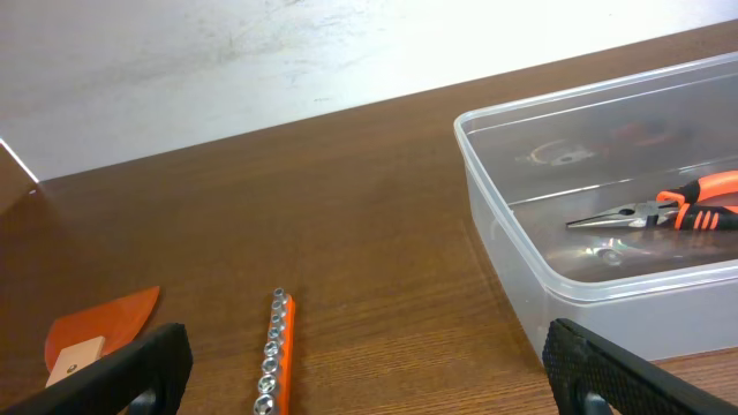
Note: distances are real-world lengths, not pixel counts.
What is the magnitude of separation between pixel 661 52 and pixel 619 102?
0.37 meters

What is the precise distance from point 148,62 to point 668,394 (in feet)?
2.23

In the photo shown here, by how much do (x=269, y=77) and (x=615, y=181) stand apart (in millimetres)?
492

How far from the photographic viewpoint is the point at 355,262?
34.1 centimetres

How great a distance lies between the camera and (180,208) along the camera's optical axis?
48.2 centimetres

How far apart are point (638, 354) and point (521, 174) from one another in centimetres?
16.5

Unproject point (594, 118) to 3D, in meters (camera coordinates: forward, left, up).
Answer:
(0.300, -0.180, 0.073)

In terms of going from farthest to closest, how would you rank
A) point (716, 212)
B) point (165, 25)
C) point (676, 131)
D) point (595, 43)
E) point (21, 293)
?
1. point (595, 43)
2. point (165, 25)
3. point (21, 293)
4. point (676, 131)
5. point (716, 212)

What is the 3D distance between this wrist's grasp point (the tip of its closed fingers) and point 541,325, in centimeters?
14.9

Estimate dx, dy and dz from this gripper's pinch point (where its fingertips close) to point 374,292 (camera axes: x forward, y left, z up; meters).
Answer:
(0.215, -0.003, -0.036)

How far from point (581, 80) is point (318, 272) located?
1.506ft

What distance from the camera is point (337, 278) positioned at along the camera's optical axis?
330mm

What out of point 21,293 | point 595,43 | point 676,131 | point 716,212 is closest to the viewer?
point 716,212

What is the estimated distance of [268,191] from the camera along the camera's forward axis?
46.8cm

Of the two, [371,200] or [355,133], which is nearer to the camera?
[371,200]

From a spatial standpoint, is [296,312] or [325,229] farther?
[325,229]

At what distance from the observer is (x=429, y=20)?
552mm

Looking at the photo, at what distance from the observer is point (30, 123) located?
1.971 feet

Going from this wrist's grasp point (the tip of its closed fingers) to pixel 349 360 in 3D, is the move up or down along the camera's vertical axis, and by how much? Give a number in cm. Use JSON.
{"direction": "down", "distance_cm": 7.5}

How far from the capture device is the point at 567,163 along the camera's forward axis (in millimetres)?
325

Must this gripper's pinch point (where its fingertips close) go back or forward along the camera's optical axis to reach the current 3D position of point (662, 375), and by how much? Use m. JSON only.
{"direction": "back", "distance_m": 0.031}

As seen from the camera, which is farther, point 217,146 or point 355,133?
point 217,146

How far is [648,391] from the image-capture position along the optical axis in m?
0.06

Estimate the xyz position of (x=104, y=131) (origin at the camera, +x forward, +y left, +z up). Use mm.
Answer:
(618, 445, 128)

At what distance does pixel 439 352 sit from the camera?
258 millimetres

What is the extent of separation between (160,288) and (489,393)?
315mm

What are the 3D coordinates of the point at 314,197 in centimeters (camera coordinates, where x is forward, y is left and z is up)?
(43.7, 6.6, 1.3)
